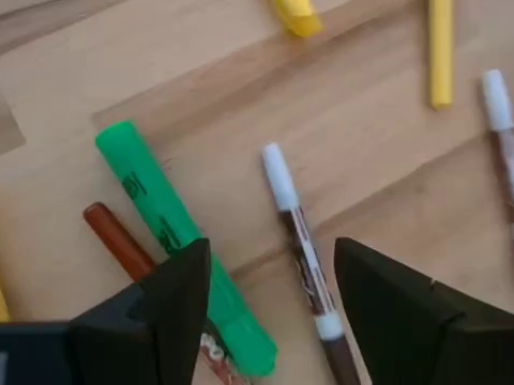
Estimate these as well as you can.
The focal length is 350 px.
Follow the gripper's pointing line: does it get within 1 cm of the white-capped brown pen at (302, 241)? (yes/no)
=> no
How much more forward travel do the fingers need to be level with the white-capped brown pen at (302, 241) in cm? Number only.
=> 4.4
